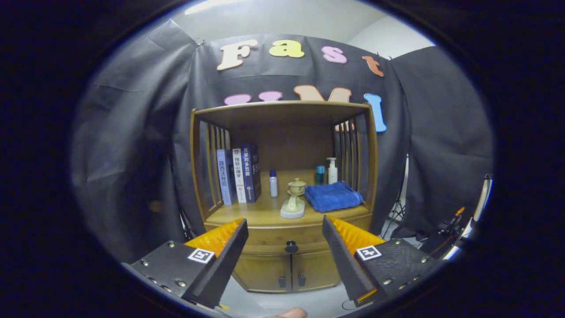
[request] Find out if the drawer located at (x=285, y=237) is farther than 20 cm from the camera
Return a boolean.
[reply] true
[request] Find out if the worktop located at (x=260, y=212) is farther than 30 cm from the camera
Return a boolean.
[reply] true
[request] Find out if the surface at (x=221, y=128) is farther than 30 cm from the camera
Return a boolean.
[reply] true
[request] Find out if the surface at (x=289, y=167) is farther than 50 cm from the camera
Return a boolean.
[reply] true
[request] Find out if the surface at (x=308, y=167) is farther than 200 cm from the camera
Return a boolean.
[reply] false
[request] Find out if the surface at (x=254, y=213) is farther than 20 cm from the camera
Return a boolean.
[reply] true
